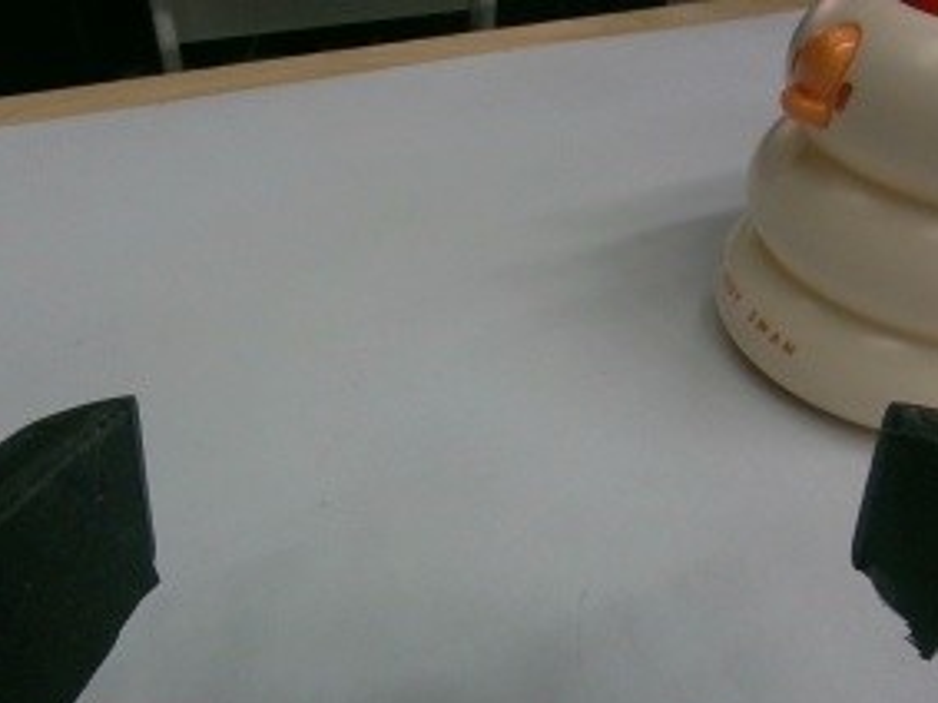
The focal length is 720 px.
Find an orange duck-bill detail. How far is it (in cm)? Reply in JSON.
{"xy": [823, 77], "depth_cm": 16.4}
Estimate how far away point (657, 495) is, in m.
0.18
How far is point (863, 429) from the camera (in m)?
0.20
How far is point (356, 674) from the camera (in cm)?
14.9
